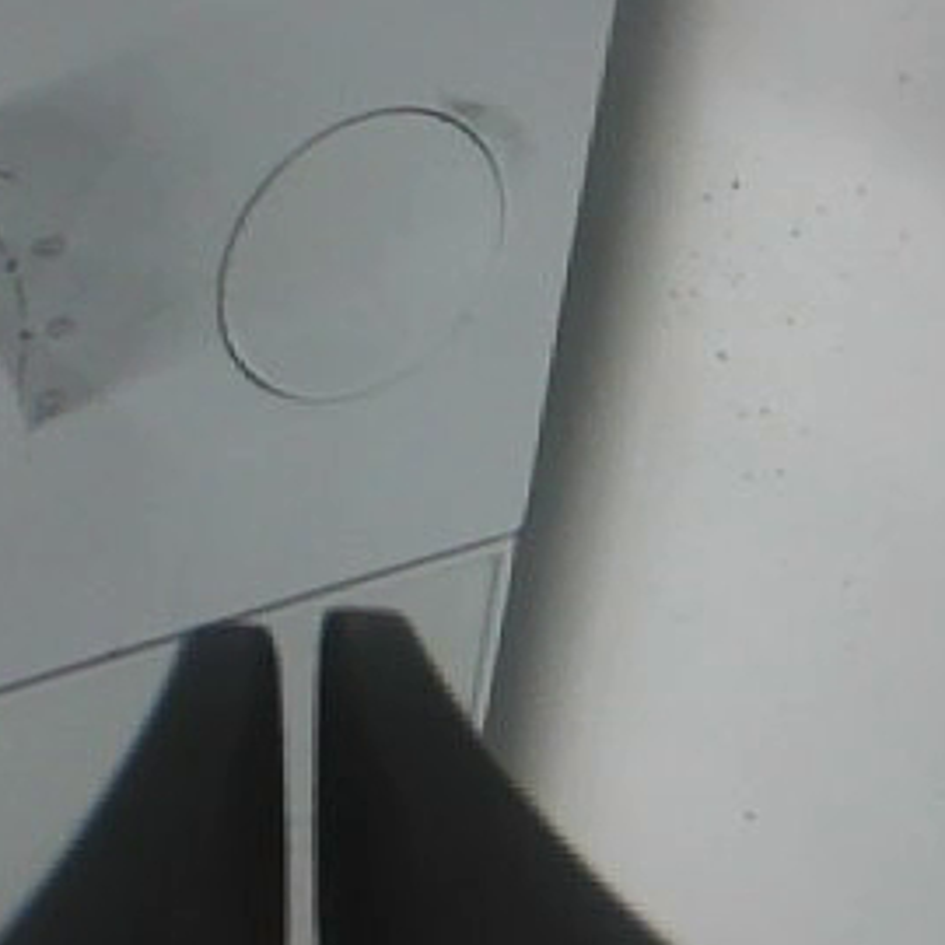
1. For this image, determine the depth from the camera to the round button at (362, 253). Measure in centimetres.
approximately 18.5cm
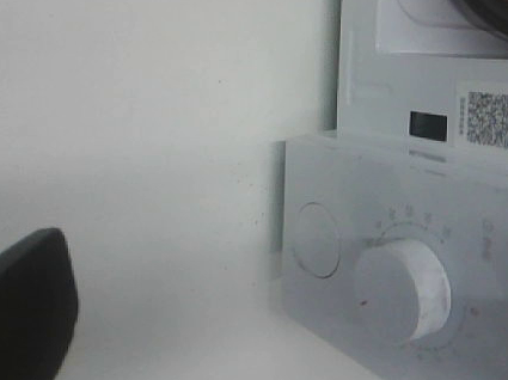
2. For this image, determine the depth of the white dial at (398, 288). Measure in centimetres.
approximately 22.3cm
